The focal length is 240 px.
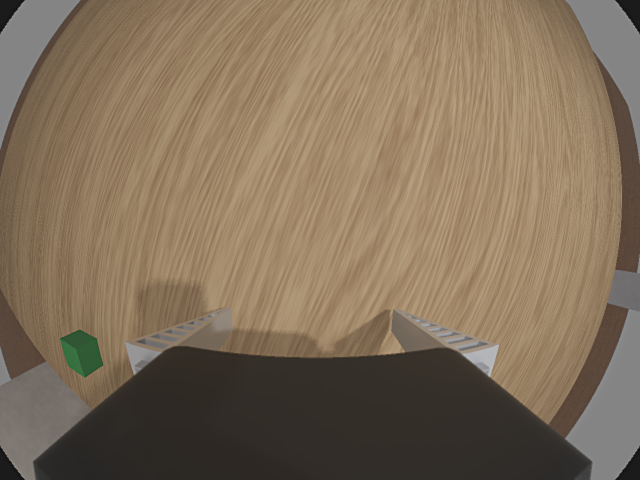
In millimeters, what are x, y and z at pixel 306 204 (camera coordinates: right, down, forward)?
(-8, -21, 139)

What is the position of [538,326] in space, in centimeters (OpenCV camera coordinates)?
(21.2, 8.4, 14.9)

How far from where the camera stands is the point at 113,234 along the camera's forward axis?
0.448 ft

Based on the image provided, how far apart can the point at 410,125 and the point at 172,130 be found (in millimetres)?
167

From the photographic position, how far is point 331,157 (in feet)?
0.45

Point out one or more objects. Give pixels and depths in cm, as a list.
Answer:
- cube (83,352): 11.8 cm

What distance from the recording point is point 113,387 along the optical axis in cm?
14.2

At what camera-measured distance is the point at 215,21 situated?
130 mm

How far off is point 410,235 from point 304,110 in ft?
0.34

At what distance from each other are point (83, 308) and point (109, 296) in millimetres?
53

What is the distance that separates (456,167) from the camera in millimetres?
140

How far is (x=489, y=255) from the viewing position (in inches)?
5.66

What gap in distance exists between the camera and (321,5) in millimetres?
132

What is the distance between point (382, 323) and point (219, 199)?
13.1 centimetres

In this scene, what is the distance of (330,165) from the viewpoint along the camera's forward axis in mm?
139
